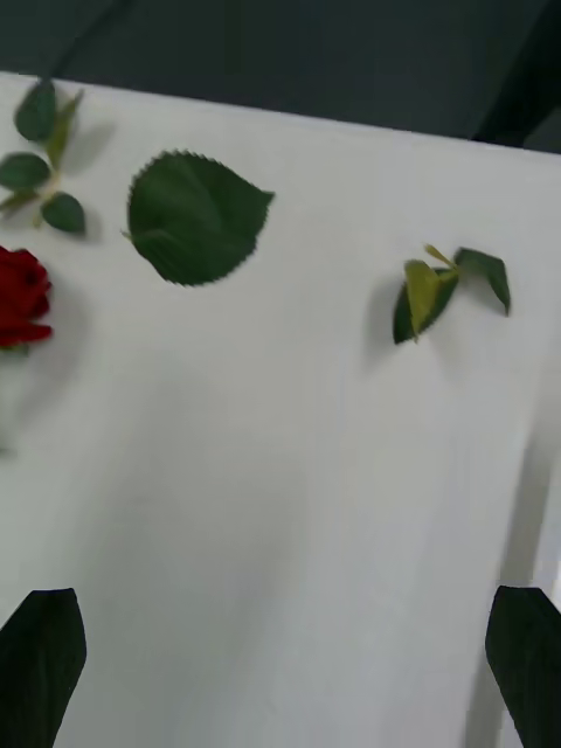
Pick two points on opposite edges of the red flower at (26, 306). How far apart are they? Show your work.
Real size: about 6.7 cm
Edge pixels: (26, 250), (26, 345)
Size in the image = 345 - 250 = 95 px
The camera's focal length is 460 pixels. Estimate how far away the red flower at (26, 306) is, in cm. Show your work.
Depth = focal length * real size / size in the image = 460 * 6.7 / 95 = 32.4 cm
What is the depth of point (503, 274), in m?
0.284
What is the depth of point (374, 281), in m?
0.308
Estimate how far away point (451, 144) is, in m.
0.316
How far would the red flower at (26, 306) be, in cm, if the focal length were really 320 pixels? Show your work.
Depth = focal length * real size / size in the image = 320 * 6.7 / 95 = 22.6 cm
